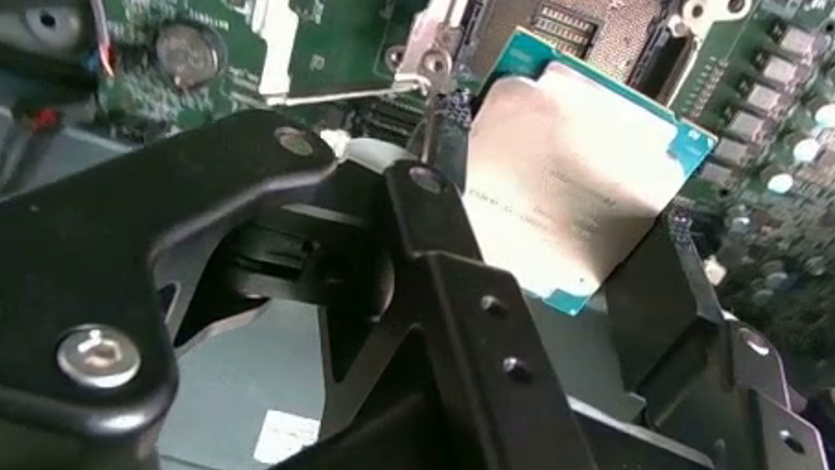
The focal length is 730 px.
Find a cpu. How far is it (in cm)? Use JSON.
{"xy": [585, 161], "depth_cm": 14.6}
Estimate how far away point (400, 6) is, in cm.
23.4
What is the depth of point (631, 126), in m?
0.142
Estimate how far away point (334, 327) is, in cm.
11.2
